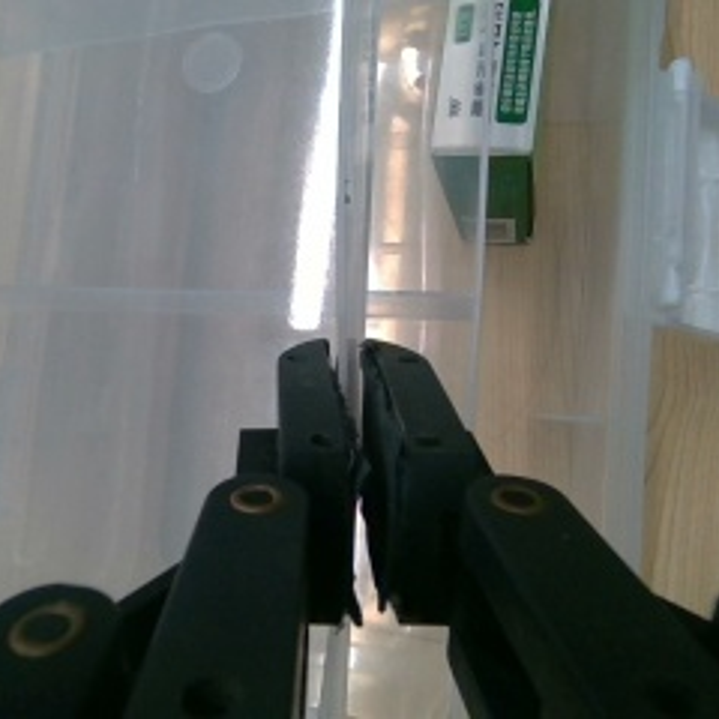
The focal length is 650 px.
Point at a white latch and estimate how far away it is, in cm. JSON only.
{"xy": [717, 187], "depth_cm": 18.4}
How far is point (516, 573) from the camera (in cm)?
6.1
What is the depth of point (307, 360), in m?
0.12
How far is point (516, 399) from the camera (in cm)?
25.8
